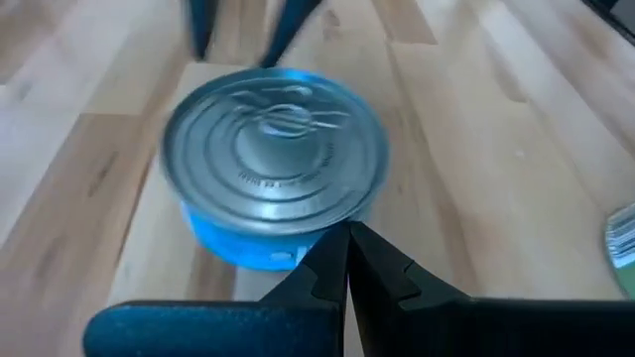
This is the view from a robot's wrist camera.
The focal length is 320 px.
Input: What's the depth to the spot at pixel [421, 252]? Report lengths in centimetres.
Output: 13.9 centimeters.
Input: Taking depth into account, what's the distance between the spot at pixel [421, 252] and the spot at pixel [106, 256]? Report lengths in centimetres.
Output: 12.8 centimeters.
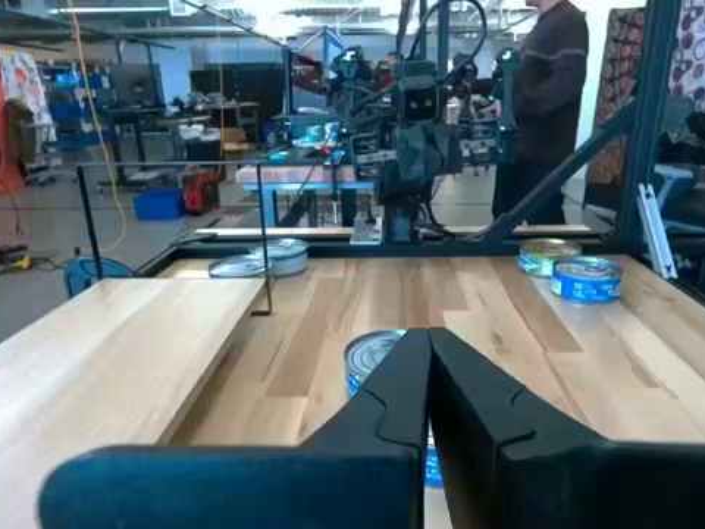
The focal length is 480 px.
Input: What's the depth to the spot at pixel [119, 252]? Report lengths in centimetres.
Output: 356.7 centimeters.
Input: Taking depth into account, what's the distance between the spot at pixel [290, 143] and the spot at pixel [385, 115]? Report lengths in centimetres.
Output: 182.8 centimeters.
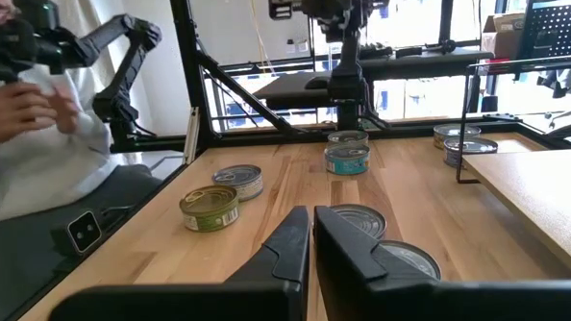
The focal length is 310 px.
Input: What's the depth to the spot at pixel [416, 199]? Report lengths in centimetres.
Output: 46.3 centimeters.
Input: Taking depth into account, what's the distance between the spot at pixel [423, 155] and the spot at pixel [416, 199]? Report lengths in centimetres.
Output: 18.6 centimeters.
